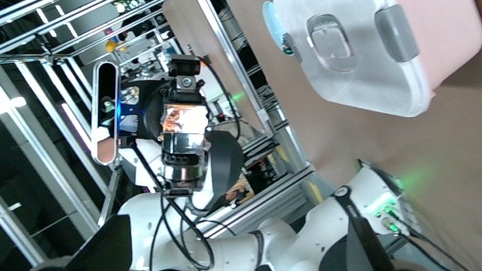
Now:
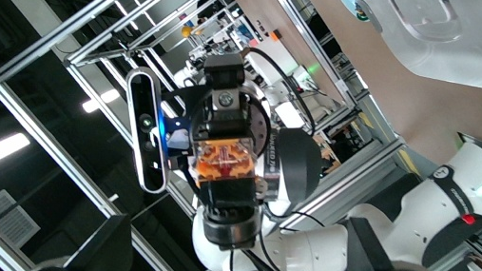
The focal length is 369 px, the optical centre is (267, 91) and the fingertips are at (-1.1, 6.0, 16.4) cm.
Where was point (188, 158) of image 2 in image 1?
[136, 139]
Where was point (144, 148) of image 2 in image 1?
[102, 125]
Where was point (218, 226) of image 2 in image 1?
[173, 168]
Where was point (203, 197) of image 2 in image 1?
[165, 146]
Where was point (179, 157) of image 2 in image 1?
[128, 137]
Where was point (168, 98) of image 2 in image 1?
[126, 86]
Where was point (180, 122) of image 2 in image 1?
[133, 108]
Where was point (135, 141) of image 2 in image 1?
[95, 118]
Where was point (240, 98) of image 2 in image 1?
[195, 85]
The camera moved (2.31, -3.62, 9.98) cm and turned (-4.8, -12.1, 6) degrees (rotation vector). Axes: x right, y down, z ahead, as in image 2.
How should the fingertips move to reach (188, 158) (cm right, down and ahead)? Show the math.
Match in image 1: (136, 139)
Lens distortion: small
Without the rotation = (136, 139) rotated by (4.8, 12.1, -6) degrees = (223, 115)
Parallax in y = 115 - 158 = -43 px
Pixels from centre = 115 - 91 = 24 px
Depth = (focal length * move down - pixels from centre * move ahead) / parallax = (369 * (-3.62) - 24 * 9.98) / (-43) = (-1335.78 - 239.52) / (-43) = -1575.3 / (-43) = 36.6 cm
Right of the camera = (x - centre x) * depth / focal length = (188 - 267) * 36.6 / 369 = -7.8 cm
Down from the camera = (y - centre y) * depth / focal length = (158 - 91) * 36.6 / 369 = 6.6 cm
Offset = (right, down, depth) - fingertips = (-7.8, 6.6, 36.6) - (-1.1, 6.0, 16.4) = (-6.7, 0.6, 20.2) cm
Between the fingers? no
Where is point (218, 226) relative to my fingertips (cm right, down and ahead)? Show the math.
Match in image 1: (173, 168)
Lens distortion: small
Without the rotation = (173, 168) rotated by (4.8, 12.1, -6) degrees = (260, 139)
Parallax in y = 139 - 226 = -87 px
Pixels from centre = 139 - 91 = 48 px
Depth = (focal length * move down - pixels from centre * move ahead) / parallax = (369 * (-3.62) - 48 * 9.98) / (-87) = (-1335.78 - 479.04) / (-87) = -1814.82 / (-87) = 20.9 cm
Right of the camera = (x - centre x) * depth / focal length = (218 - 267) * 20.9 / 369 = -2.8 cm
Down from the camera = (y - centre y) * depth / focal length = (226 - 91) * 20.9 / 369 = 7.6 cm
Offset = (right, down, depth) - fingertips = (-2.8, 7.6, 20.9) - (-1.1, 6.0, 16.4) = (-1.7, 1.6, 4.5) cm
Between the fingers? no
